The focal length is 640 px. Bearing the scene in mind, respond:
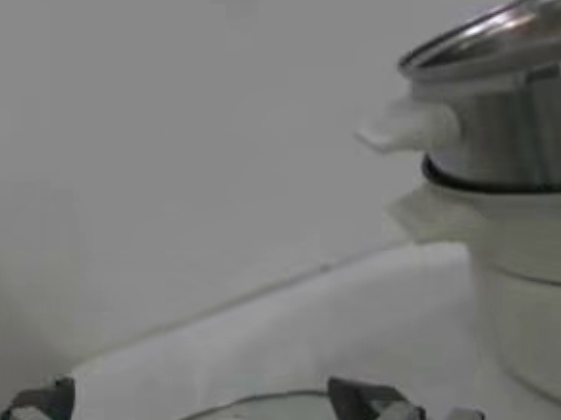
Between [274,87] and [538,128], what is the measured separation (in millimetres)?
400

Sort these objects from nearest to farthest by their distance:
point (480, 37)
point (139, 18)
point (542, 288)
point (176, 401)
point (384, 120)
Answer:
1. point (542, 288)
2. point (384, 120)
3. point (480, 37)
4. point (176, 401)
5. point (139, 18)

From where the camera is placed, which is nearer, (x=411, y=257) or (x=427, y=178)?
(x=427, y=178)

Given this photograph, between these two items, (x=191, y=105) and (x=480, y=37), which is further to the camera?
(x=191, y=105)

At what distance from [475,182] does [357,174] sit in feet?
1.15

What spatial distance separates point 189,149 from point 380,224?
0.23m

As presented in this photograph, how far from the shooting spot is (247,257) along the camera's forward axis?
74.0 cm

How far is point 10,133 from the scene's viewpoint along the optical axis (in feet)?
2.20

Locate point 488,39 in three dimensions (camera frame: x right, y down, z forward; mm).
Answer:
(152, -126, 518)

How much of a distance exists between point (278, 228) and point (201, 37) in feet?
0.74

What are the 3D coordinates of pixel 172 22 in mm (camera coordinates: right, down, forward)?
(-115, -197, 670)

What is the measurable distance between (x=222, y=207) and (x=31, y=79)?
25.2 cm

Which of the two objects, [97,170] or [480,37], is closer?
[480,37]

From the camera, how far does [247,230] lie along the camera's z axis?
73.3cm

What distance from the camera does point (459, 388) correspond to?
45.5 centimetres

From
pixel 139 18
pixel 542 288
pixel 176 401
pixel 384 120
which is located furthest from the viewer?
pixel 139 18

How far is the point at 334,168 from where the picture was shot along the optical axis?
730 mm

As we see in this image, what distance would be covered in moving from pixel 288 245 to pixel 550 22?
0.34 m

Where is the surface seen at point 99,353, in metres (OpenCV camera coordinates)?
(-0.220, 0.175, 0.743)

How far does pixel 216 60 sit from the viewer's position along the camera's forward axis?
2.248ft

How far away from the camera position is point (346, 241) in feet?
2.47

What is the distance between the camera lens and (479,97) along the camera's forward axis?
0.35 meters

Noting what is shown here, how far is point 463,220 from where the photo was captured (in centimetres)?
38.8
